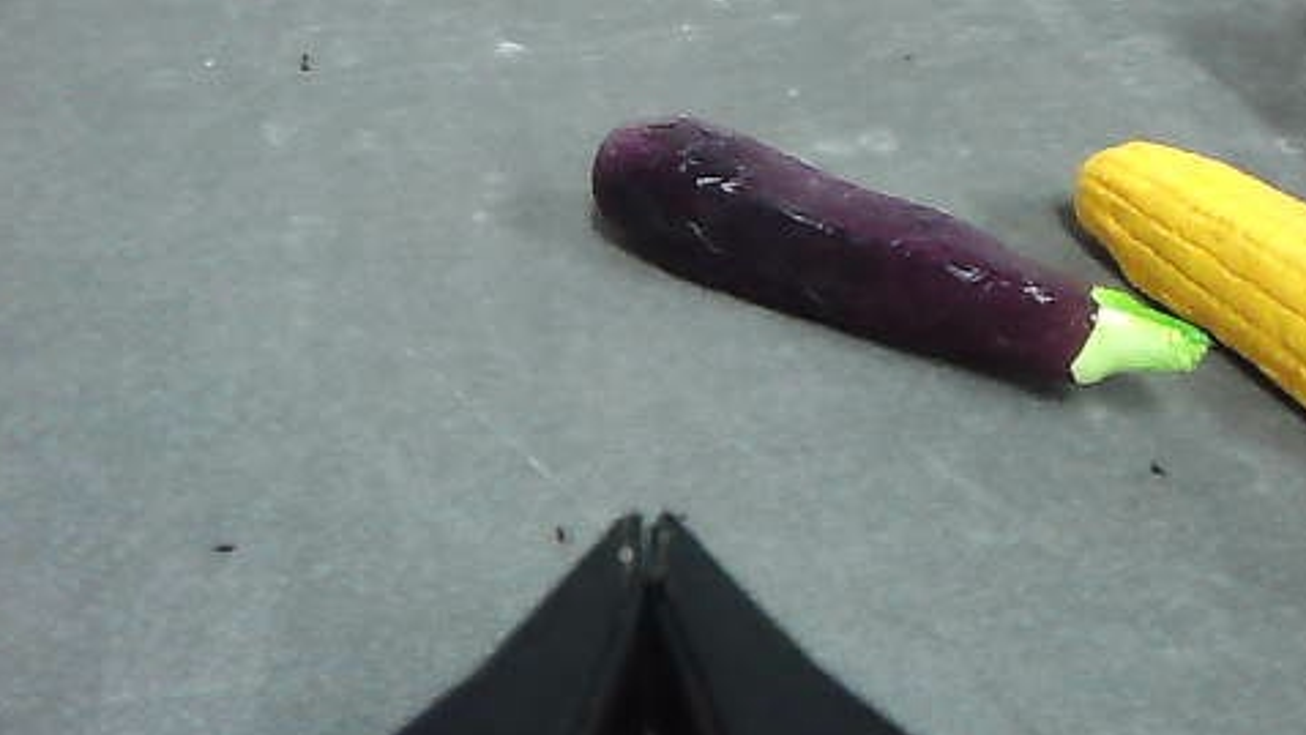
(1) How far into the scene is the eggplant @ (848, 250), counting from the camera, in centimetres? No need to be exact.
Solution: 33
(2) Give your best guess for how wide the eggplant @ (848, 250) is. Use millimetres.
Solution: 39
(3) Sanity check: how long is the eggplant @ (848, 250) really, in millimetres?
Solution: 159
